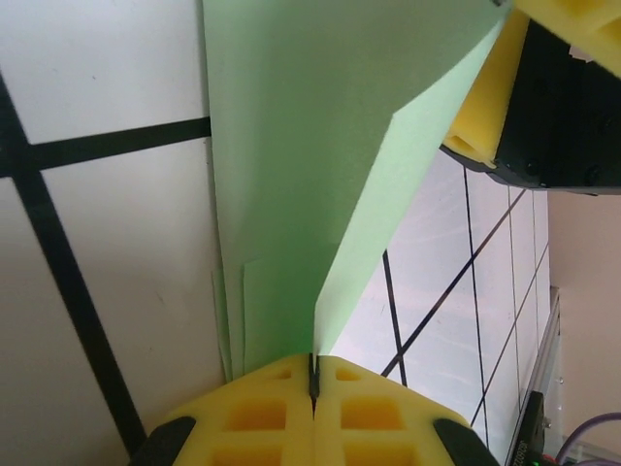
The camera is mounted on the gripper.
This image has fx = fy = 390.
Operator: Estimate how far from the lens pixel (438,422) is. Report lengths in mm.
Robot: 62 millimeters
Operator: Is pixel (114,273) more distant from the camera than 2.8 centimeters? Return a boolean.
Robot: true
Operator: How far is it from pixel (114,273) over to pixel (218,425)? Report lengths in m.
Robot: 0.032 meters
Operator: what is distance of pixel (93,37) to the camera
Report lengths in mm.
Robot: 64 millimeters
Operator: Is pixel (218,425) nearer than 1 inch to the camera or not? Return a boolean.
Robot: false
